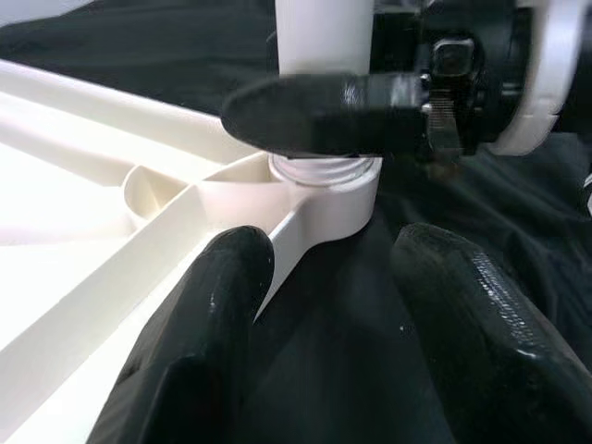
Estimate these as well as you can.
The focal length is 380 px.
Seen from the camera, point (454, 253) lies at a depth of 2.8 inches.
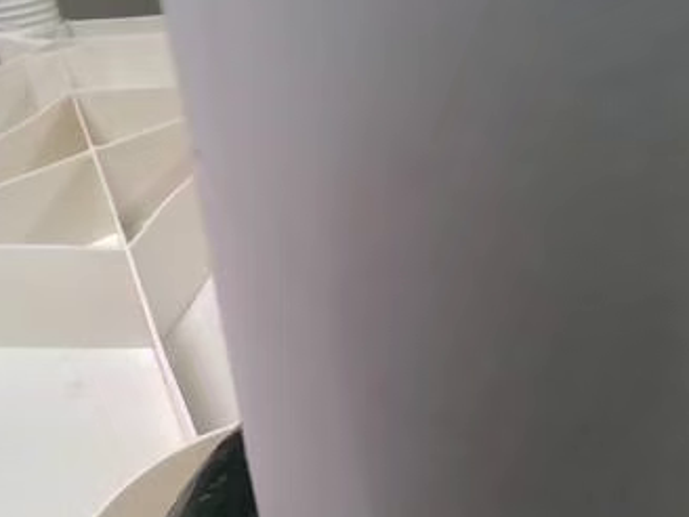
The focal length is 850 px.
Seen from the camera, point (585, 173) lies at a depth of 1.8 inches.
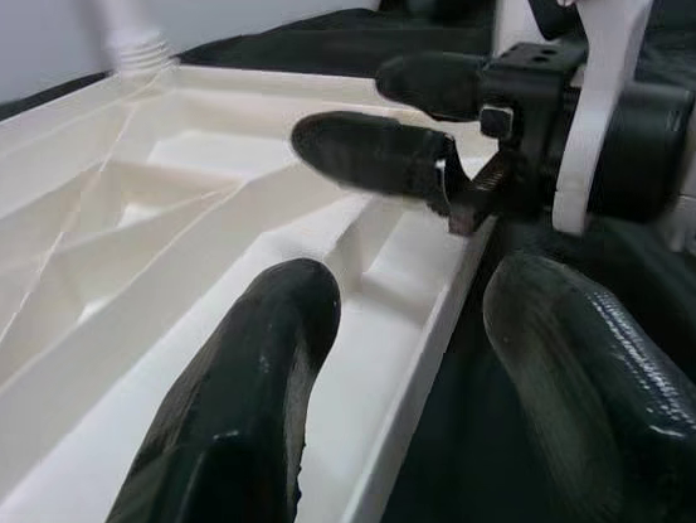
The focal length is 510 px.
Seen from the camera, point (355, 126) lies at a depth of 7.2 inches.
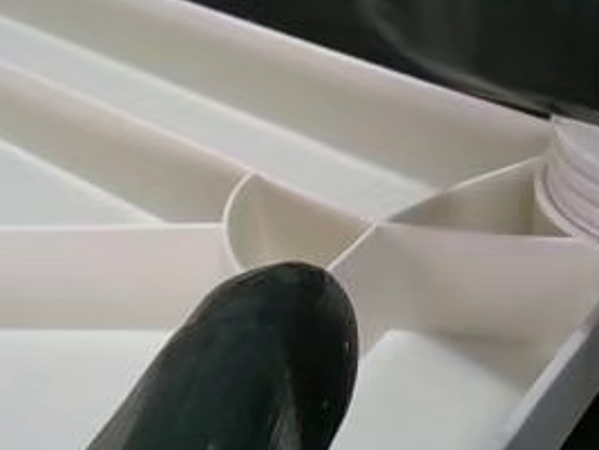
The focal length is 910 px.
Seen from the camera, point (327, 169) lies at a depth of 8.6 inches.
